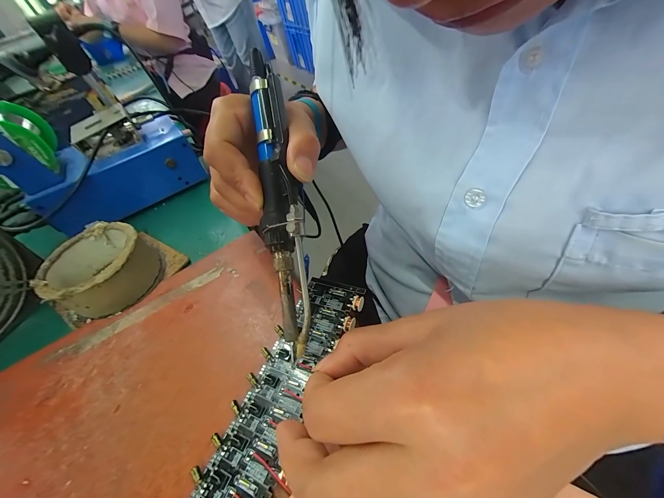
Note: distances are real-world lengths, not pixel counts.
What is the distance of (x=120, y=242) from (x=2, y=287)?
0.312ft

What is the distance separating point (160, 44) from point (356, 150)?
1327mm

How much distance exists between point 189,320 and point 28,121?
0.327 m

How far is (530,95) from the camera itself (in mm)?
151

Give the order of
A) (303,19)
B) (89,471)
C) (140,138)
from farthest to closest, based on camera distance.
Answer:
(303,19) > (140,138) > (89,471)

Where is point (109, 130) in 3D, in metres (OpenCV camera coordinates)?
(-0.265, -0.141, 0.333)

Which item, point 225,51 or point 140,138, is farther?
point 225,51

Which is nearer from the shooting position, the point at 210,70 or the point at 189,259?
the point at 189,259

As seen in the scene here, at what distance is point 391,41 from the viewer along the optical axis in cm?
18.5

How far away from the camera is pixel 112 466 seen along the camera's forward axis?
14.9 centimetres

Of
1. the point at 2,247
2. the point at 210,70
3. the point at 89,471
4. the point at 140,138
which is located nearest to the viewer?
the point at 89,471

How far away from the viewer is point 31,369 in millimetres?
193

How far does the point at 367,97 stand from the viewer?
209 millimetres

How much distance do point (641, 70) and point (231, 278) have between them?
257 millimetres

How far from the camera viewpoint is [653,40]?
11.5 cm

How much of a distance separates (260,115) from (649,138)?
200 millimetres

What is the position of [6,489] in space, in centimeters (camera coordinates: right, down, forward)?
(-17.3, 12.8, 14.9)

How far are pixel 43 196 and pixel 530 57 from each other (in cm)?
43.6

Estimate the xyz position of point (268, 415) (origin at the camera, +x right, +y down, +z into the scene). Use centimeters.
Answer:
(-3.4, 8.9, 15.0)

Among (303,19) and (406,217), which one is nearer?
(406,217)

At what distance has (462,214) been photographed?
0.182 metres

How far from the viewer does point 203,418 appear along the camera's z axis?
157mm

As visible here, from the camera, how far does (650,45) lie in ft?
0.381
